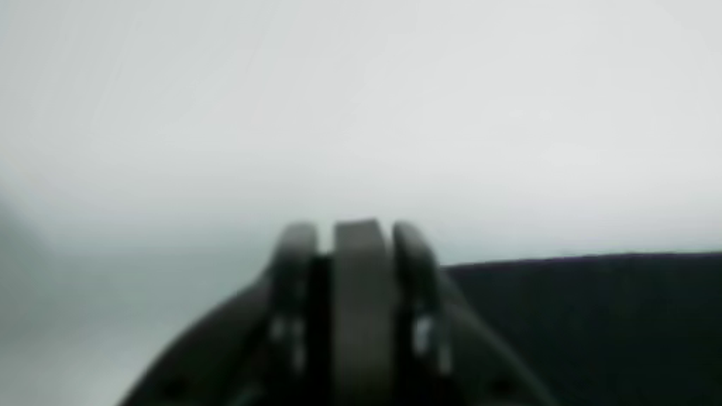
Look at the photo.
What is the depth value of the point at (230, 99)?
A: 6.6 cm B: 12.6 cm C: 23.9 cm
C
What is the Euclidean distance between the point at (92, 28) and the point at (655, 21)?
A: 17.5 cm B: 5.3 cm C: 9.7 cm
A
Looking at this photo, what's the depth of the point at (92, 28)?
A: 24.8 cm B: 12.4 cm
A
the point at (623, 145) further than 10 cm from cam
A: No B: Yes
B
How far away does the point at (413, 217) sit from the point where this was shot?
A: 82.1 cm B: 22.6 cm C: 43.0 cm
B
